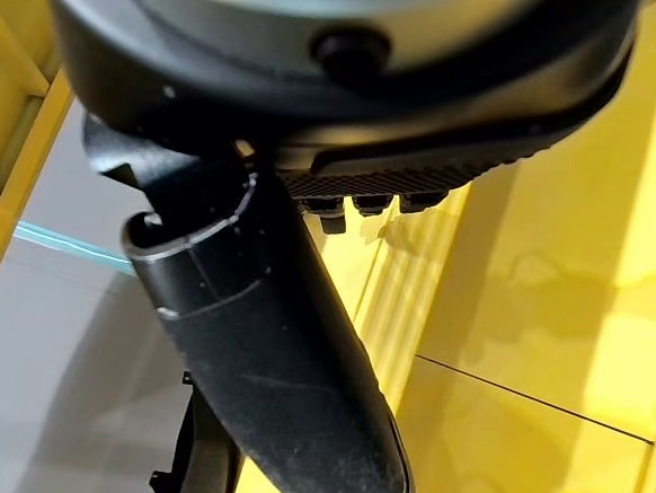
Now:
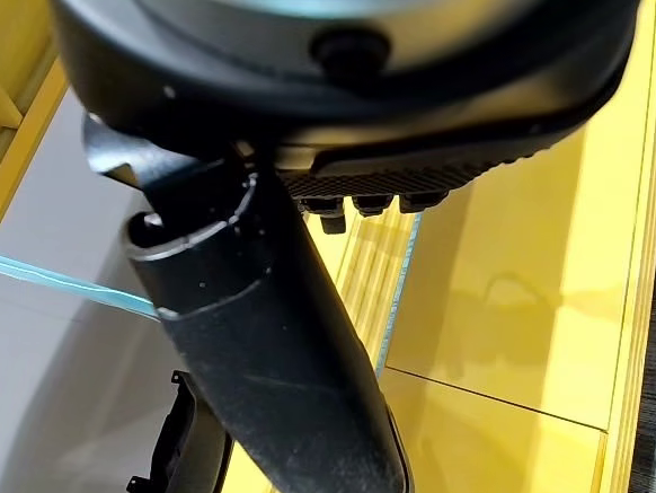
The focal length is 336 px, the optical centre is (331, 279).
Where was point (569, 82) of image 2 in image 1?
on the gripper
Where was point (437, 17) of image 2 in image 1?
on the gripper
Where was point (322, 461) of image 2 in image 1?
on the gripper
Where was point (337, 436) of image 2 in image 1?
on the gripper
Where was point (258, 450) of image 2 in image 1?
on the gripper
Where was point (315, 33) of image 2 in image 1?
on the gripper
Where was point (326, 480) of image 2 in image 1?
on the gripper
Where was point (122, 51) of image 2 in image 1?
on the gripper
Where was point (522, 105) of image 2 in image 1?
on the gripper
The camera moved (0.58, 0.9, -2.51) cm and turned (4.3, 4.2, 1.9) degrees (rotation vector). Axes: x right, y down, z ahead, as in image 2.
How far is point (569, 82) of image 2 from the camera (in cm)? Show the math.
Match in image 1: it moves with the camera, so can't triangulate
Depth by eye ≈ 5.0 cm
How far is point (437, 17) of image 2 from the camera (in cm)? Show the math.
Match in image 1: it moves with the camera, so can't triangulate
Depth by eye ≈ 4.3 cm
